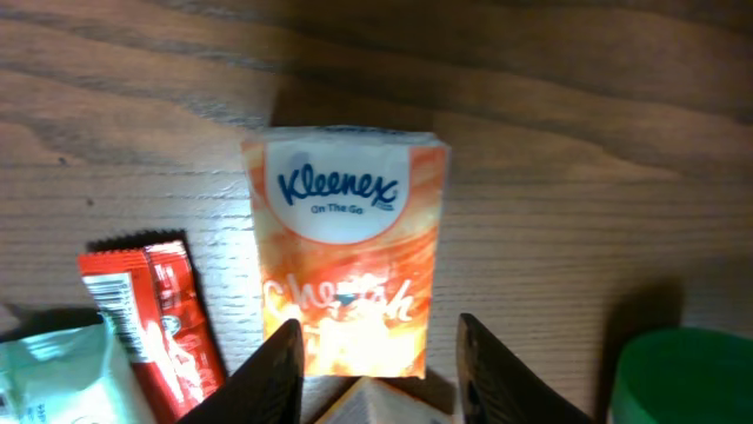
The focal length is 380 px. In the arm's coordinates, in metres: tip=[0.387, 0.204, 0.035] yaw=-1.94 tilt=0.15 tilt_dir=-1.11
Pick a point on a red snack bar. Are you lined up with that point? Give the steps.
Red snack bar: pixel (137, 280)
Spot straight below the gripper: (367, 318)
Error right in the picture ≈ -0.073 m
Error up in the picture ≈ 0.003 m
Picture right, in the arm's axes = (cos(yaw), sin(yaw)) = (cos(-1.94), sin(-1.94)) = (-0.361, -0.933)
Picture up, in the arm's axes = (-sin(yaw), cos(yaw)) = (0.933, -0.361)
Move = error right × picture right + error up × picture up = -0.073 × (-0.361, -0.933) + 0.003 × (0.933, -0.361) = (0.029, 0.067) m
New position = tip + move = (0.387, 0.204) + (0.029, 0.067) = (0.416, 0.271) m
Length of the move = √(0.029² + 0.067²) = 0.073 m
Lined up (within 0.02 m)? 0.073 ≥ 0.02, so no
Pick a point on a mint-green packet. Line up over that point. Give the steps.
Mint-green packet: pixel (68, 383)
Spot straight below the gripper: (367, 318)
Error right in the picture ≈ -0.094 m
Error up in the picture ≈ -0.026 m
Picture right, in the arm's axes = (cos(yaw), sin(yaw)) = (cos(-1.94), sin(-1.94)) = (-0.361, -0.933)
Picture up, in the arm's axes = (-sin(yaw), cos(yaw)) = (0.933, -0.361)
Move = error right × picture right + error up × picture up = -0.094 × (-0.361, -0.933) + (-0.026) × (0.933, -0.361) = (0.010, 0.097) m
New position = tip + move = (0.387, 0.204) + (0.010, 0.097) = (0.397, 0.301) m
Length of the move = √(0.010² + 0.097²) = 0.098 m
Already lined up (within 0.02 m)? 0.098 ≥ 0.02, so no
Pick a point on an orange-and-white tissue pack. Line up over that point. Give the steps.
Orange-and-white tissue pack: pixel (348, 180)
Spot straight below the gripper: (367, 318)
Error right in the picture ≈ -0.005 m
Error up in the picture ≈ 0.040 m
Picture right, in the arm's axes = (cos(yaw), sin(yaw)) = (cos(-1.94), sin(-1.94)) = (-0.361, -0.933)
Picture up, in the arm's axes = (-sin(yaw), cos(yaw)) = (0.933, -0.361)
Move = error right × picture right + error up × picture up = -0.005 × (-0.361, -0.933) + 0.040 × (0.933, -0.361) = (0.039, -0.010) m
New position = tip + move = (0.387, 0.204) + (0.039, -0.010) = (0.426, 0.194) m
Length of the move = √(0.039² + (-0.010)²) = 0.040 m
Already lined up (within 0.02 m)? 0.040 ≥ 0.02, so no
